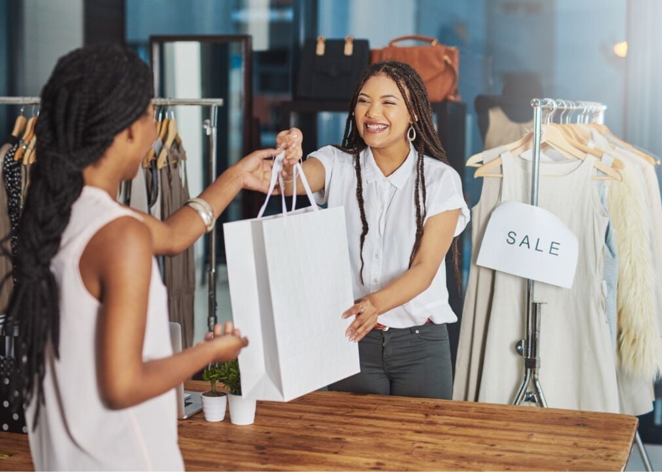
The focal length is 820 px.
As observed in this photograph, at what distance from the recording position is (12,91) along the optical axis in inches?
167

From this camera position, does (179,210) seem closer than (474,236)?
Yes

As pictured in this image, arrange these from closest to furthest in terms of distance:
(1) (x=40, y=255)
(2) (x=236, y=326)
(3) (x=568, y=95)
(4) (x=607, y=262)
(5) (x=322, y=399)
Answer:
(1) (x=40, y=255) → (2) (x=236, y=326) → (5) (x=322, y=399) → (4) (x=607, y=262) → (3) (x=568, y=95)

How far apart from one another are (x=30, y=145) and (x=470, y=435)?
2.46 m

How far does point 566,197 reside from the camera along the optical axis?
292 centimetres

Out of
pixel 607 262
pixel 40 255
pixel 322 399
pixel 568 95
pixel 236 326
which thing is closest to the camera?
pixel 40 255

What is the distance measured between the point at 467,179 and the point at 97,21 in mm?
2178

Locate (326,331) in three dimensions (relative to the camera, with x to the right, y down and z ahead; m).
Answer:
(-0.01, 0.20, 1.75)

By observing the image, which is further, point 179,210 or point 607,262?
point 607,262

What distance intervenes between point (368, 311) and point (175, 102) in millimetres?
1741

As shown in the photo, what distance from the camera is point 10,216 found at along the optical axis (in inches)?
137

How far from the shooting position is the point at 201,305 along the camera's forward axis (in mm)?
4383

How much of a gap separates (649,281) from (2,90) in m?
3.23

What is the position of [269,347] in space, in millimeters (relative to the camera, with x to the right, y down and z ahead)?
(-124, 224, 1650)

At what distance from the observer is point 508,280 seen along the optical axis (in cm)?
298

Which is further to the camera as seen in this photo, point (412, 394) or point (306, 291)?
point (412, 394)

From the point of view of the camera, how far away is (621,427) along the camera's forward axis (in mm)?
1868

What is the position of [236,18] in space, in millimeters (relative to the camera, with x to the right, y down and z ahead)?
(-502, -1159, 4391)

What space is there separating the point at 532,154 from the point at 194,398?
151 cm

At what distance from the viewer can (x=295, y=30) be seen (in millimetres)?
4332

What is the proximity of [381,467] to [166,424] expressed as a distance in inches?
20.6

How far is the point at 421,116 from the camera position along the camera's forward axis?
2289 millimetres

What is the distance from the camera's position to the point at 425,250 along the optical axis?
2168mm
